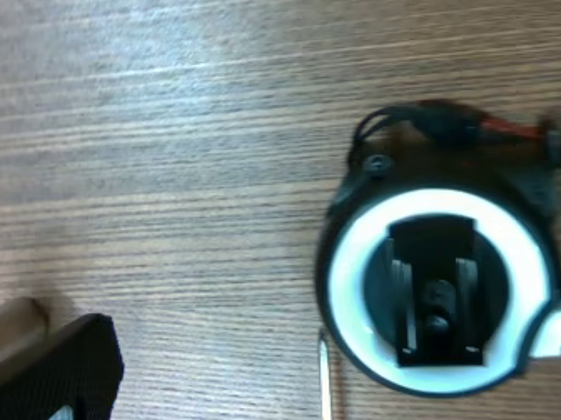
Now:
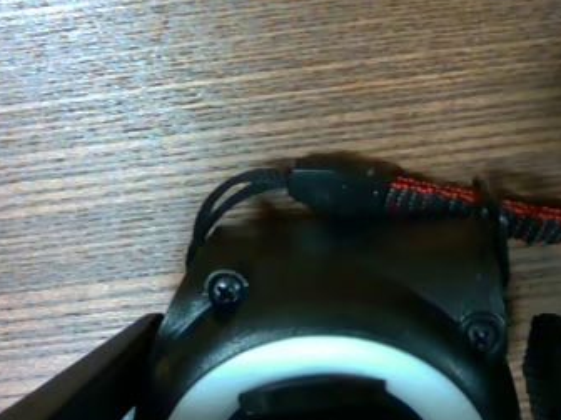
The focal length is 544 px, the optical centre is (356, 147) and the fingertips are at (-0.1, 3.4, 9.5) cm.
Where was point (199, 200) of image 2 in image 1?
[357, 127]
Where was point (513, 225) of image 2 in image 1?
out of view
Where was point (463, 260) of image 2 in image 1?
[531, 163]
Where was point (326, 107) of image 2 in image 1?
[452, 66]
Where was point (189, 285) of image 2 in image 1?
[352, 172]
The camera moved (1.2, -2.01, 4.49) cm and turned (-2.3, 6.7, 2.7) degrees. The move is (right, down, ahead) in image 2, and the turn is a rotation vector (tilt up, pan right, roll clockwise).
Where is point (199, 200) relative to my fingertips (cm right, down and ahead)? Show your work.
Match in image 1: (357, 127)
Lens distortion: small
Corrected for the turn = (357, 127) rotated by (2.3, -6.7, -2.7) degrees = (292, 106)
Disparity in y = 106 - 200 = -94 px
Pixels from centre = 106 - 147 = -41 px
Depth = (focal length · move down - pixels from centre · move ahead) / disparity = (544 · (-2.01) - (-41) · 4.49) / (-94) = (-1093.44 - (-184.09)) / (-94) = -909.35 / (-94) = 9.7 cm
Right of the camera = (x - centre x) · depth / focal length = (199 - 356) · 9.7 / 544 = -2.8 cm
Down from the camera = (y - centre y) · depth / focal length = (200 - 147) · 9.7 / 544 = 0.9 cm
From the fingertips = (right, down, depth) - fingertips = (-2.8, 0.9, 9.7) - (-0.1, 3.4, 9.5) = (-2.7, -2.5, 0.2) cm
If I closed now, would that point be between the fingertips? no
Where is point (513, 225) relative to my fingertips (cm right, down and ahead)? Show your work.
Match in image 1: out of view, so can't triangulate
Depth by eye ≈ 9.6 cm
Right of the camera = (x - centre x) · depth / focal length = (513 - 356) · 9.6 / 544 = 2.8 cm
Down from the camera = (y - centre y) · depth / focal length = (225 - 147) · 9.6 / 544 = 1.4 cm
From the fingertips = (right, down, depth) - fingertips = (2.8, 1.4, 9.6) - (-0.1, 3.4, 9.5) = (2.9, -2.0, 0.1) cm
If I closed now, would that point be between the fingertips? maybe
